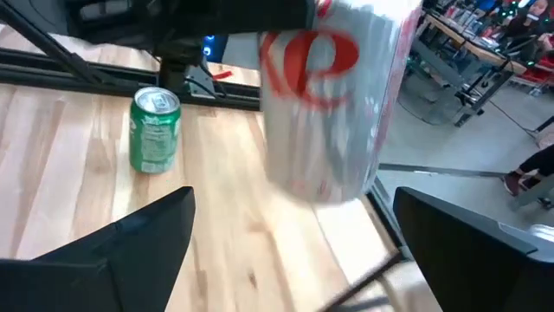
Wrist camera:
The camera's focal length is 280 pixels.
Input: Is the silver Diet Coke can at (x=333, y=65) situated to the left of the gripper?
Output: no
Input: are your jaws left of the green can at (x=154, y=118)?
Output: no
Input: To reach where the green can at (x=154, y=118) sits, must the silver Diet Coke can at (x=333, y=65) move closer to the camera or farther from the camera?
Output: farther
